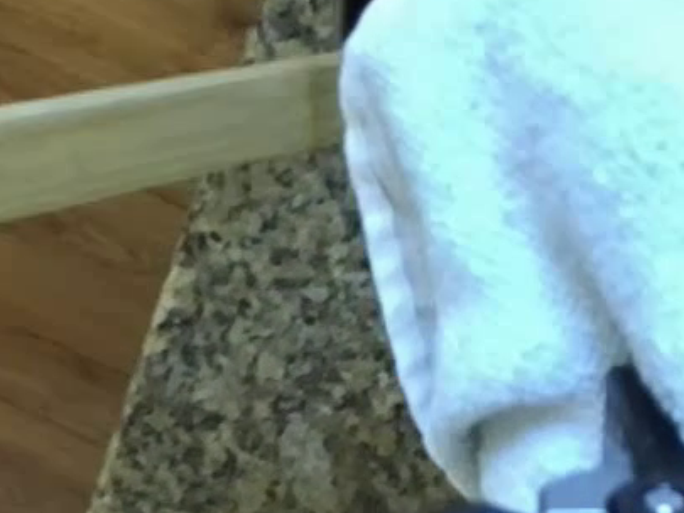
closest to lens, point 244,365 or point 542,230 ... Point 542,230
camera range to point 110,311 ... 175 cm
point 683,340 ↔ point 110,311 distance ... 166 cm
